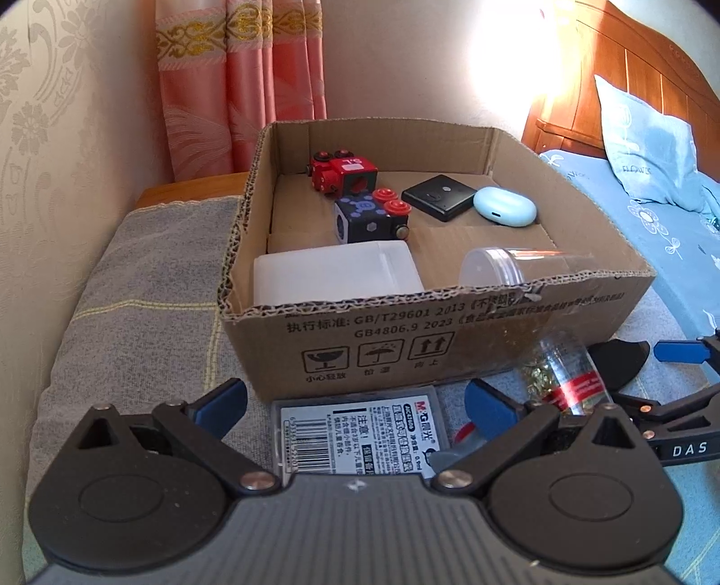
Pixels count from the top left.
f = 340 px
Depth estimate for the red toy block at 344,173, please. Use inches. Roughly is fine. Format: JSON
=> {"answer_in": 11}
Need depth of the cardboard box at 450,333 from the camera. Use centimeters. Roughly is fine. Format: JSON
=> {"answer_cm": 15}
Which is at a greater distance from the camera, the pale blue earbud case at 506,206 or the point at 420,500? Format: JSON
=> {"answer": "pale blue earbud case at 506,206"}
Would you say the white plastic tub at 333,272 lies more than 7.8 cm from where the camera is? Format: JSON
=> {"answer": true}
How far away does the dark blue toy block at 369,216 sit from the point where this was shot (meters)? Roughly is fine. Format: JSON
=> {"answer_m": 0.21}
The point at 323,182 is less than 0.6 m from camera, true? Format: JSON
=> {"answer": true}
